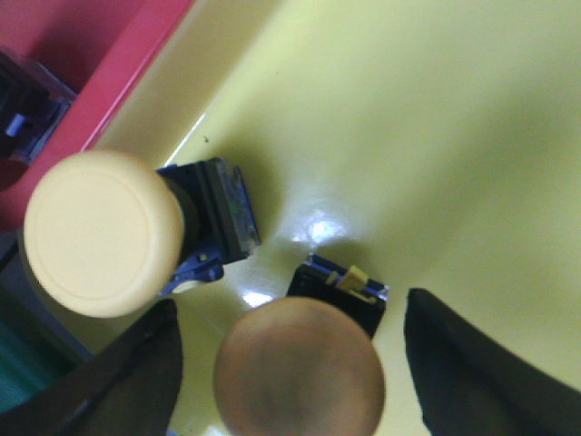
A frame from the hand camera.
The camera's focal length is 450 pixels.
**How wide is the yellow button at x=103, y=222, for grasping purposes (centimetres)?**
3.8cm

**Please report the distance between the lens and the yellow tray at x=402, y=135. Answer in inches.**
6.5in

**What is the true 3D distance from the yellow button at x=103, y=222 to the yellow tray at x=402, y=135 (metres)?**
0.109m

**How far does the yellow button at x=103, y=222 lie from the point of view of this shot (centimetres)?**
10.2cm

